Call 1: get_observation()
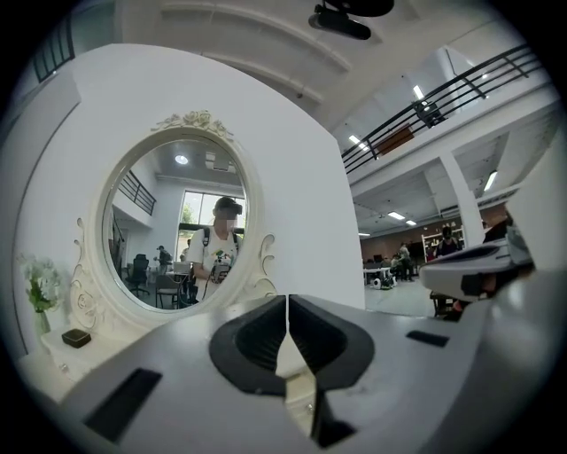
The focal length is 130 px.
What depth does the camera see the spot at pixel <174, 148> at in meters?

0.34

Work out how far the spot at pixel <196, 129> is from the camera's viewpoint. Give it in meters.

0.35

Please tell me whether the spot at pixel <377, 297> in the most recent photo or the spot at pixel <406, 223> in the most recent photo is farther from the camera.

spot at pixel <406, 223> in the most recent photo

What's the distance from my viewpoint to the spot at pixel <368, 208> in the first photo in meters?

3.91

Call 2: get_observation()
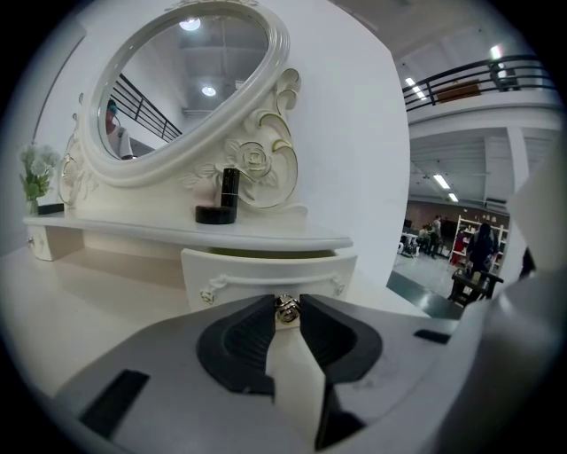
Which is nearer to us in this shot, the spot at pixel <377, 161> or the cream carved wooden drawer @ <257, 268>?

cream carved wooden drawer @ <257, 268>

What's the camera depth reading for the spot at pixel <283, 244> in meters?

0.12

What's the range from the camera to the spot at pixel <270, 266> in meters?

0.10

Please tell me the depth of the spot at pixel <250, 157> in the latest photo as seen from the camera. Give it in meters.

0.20

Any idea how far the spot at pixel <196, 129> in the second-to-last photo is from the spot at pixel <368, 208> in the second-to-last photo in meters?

4.68

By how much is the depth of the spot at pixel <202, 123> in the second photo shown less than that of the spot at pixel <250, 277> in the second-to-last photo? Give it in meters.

0.17

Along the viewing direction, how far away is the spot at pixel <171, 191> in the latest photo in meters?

0.19

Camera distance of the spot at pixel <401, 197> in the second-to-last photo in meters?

3.23

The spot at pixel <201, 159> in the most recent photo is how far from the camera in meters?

0.19

